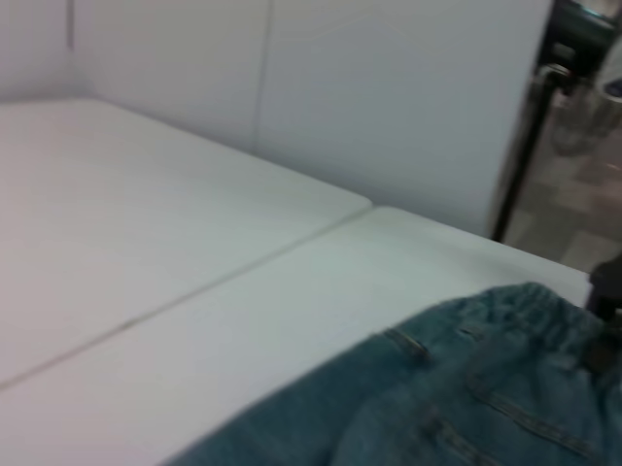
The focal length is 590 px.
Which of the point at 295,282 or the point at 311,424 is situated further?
the point at 295,282

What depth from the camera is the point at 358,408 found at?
1.225 feet

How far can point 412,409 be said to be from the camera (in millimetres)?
377

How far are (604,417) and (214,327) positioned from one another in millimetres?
286

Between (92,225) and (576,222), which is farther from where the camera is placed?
(576,222)

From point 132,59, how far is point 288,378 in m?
0.792

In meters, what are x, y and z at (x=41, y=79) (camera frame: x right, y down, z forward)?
(-0.460, -0.275, 1.045)

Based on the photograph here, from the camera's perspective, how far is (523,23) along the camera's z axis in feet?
2.452

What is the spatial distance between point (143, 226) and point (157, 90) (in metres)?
0.487

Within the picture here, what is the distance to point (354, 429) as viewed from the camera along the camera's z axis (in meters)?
0.355

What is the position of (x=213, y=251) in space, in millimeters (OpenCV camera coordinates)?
(-91, 16, 591)

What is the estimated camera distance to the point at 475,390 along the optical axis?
408 mm

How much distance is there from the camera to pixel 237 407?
15.17 inches

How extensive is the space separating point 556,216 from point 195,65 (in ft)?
9.135

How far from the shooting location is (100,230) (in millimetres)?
592

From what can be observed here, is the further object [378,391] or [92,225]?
[92,225]

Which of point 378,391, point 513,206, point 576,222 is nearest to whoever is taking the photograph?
point 378,391

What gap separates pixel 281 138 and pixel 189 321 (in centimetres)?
52.7

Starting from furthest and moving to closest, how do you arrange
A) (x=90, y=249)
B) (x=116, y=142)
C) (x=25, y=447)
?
1. (x=116, y=142)
2. (x=90, y=249)
3. (x=25, y=447)

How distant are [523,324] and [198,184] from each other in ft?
1.460

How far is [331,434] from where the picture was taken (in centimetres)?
35.1

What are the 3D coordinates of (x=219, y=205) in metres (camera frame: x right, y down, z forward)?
(-0.103, -0.037, 0.712)

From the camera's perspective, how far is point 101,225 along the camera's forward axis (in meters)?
0.603
